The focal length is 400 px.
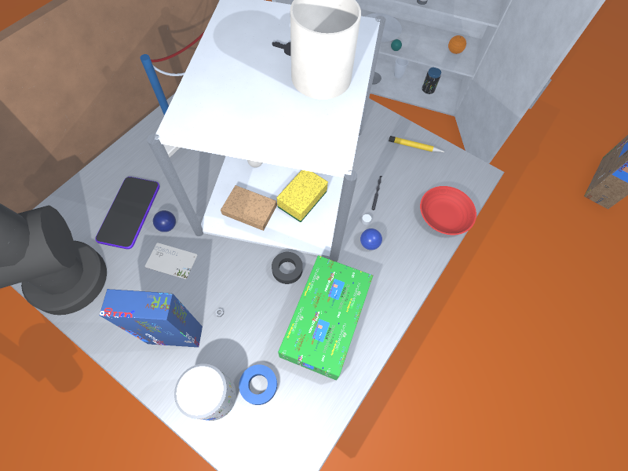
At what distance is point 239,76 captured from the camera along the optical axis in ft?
1.98

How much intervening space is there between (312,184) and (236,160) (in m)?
0.19

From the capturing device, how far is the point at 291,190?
2.627 ft

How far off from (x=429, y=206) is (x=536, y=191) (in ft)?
4.22

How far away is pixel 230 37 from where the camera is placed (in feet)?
2.11

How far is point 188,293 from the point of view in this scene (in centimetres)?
74.7

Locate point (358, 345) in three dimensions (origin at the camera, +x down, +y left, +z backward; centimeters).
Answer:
(19.6, -7.9, -71.7)

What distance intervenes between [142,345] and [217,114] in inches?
16.61

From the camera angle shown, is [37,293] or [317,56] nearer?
[317,56]

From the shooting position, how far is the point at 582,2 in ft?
3.79

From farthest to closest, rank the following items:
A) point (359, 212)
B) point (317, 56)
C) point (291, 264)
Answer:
point (359, 212) → point (291, 264) → point (317, 56)

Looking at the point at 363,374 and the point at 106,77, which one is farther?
the point at 106,77

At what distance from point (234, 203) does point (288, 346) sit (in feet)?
1.01

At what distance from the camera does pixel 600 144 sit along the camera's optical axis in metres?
1.99

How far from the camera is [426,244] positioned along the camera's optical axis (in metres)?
0.81

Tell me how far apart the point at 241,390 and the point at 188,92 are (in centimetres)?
47.4

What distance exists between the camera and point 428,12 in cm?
189.2

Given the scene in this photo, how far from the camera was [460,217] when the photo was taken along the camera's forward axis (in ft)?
2.74

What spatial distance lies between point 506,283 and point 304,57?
1440mm

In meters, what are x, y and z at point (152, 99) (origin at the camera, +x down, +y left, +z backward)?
(-0.334, 0.396, -0.985)

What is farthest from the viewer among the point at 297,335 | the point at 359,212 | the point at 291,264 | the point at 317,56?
the point at 359,212

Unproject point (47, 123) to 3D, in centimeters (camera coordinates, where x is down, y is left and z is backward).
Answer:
(-22.1, 52.6, -79.3)
